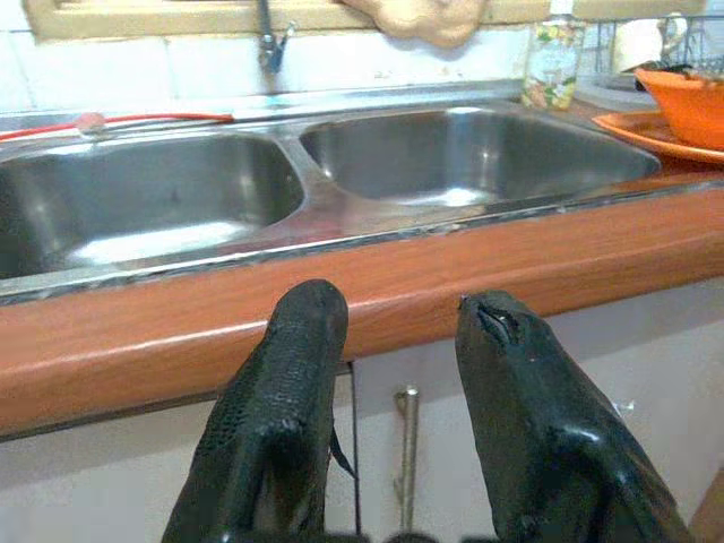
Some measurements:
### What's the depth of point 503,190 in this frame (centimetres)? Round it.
70

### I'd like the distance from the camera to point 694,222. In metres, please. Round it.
0.31

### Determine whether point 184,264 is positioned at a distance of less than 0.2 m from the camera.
No

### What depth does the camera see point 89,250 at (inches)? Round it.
23

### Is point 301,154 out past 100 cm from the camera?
No

